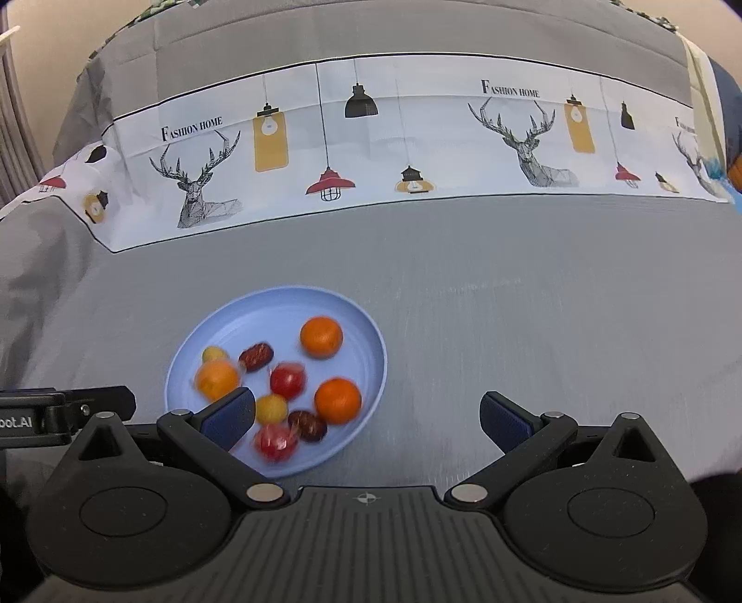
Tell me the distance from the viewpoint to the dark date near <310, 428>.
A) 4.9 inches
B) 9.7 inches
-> B) 9.7 inches
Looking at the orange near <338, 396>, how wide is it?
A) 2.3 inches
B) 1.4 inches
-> B) 1.4 inches
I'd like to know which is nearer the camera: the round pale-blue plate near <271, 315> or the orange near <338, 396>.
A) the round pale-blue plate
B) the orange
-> B) the orange
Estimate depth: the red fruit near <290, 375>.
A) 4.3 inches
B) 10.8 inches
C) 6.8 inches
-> B) 10.8 inches
